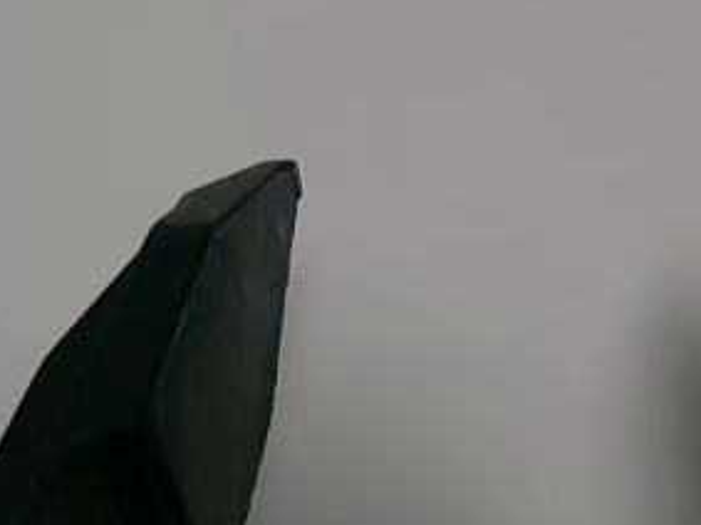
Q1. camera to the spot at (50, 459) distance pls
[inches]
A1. It's about 3.1 inches away.

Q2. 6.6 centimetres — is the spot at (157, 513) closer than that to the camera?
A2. No

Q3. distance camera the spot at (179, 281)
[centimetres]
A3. 9.5 centimetres from the camera.

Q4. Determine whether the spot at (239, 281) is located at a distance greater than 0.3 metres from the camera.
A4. No

